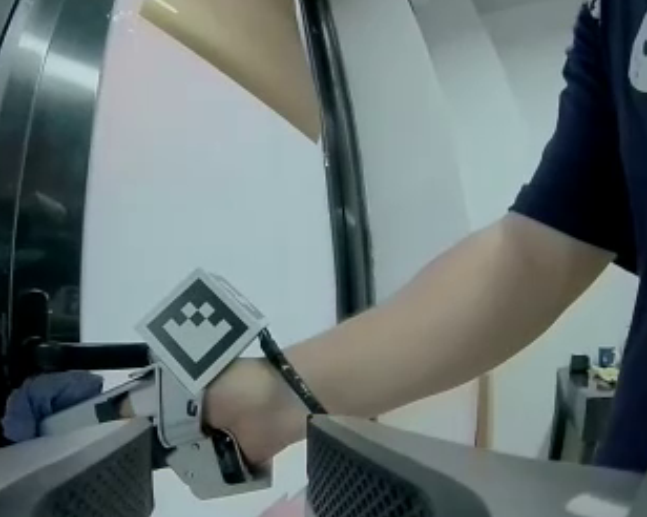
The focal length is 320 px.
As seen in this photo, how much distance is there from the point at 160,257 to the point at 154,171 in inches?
4.62

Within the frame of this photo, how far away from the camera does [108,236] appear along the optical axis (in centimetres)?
29.3

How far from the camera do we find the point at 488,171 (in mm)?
1372

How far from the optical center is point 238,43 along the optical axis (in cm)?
57.8

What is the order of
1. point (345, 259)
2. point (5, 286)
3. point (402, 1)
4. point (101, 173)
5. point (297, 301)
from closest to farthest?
point (5, 286), point (101, 173), point (297, 301), point (345, 259), point (402, 1)

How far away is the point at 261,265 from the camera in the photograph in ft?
1.86

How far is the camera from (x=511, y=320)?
0.25 metres

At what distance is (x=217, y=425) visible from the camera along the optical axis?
19.1 cm

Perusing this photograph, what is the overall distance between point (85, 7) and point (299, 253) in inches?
22.98

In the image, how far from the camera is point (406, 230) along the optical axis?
95.5cm

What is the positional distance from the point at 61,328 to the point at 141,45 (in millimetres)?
408

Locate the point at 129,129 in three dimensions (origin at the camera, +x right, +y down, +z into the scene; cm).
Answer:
(-23.5, -17.0, 33.4)

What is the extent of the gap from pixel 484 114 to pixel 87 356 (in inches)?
66.55

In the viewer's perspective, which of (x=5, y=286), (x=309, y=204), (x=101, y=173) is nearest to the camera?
(x=5, y=286)

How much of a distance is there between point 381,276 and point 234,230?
1.841ft

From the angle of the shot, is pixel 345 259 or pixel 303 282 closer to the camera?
pixel 303 282

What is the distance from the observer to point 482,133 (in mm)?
1396

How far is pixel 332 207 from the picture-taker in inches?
35.99

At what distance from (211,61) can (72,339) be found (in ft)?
1.71

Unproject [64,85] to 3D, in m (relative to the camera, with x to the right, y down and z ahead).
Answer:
(-0.254, -0.191, 0.233)

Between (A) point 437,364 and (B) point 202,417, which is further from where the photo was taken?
(A) point 437,364

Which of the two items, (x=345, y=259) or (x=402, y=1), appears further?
(x=402, y=1)

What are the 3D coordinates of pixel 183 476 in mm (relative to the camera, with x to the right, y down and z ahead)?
(-91, 159, 184)
